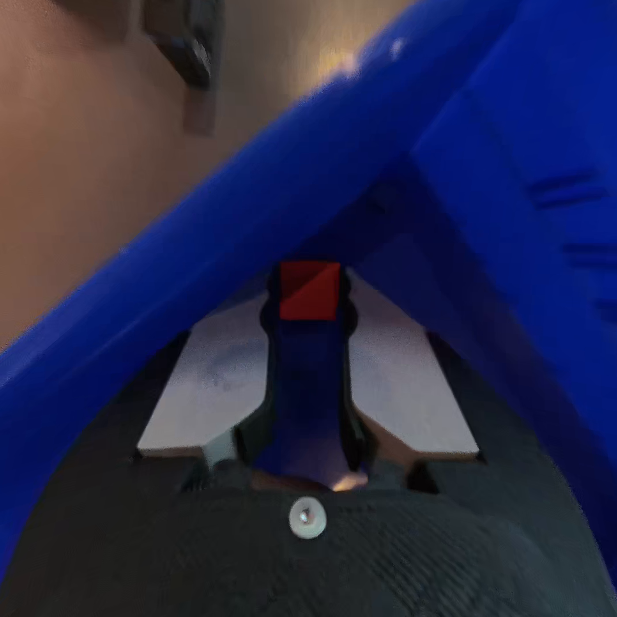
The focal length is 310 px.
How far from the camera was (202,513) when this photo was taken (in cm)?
5.1

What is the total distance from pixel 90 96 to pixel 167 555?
18.6cm

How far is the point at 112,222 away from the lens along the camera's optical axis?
0.515 feet

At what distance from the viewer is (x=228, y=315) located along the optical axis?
100 millimetres

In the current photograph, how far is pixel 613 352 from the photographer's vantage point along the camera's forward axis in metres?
0.116

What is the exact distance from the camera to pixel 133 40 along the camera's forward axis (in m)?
0.139

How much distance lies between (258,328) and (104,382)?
0.056 metres

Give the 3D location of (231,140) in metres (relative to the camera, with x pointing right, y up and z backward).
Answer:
(-0.037, 0.081, -0.147)

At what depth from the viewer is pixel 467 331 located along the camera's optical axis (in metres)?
0.164

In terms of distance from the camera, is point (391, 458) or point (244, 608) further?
point (391, 458)

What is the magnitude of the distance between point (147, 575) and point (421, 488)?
0.167 ft

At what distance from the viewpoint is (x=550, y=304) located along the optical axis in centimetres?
13.0

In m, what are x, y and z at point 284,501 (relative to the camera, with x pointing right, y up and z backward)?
(-0.004, -0.031, -0.053)

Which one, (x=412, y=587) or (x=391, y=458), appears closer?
(x=412, y=587)

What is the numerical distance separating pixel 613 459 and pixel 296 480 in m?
0.170

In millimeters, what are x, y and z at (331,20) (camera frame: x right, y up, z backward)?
(10, 129, -135)

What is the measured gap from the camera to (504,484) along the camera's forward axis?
0.059 meters

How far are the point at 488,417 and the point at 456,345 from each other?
102 millimetres

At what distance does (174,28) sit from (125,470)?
0.134 meters

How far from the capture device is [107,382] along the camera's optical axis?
0.349 feet
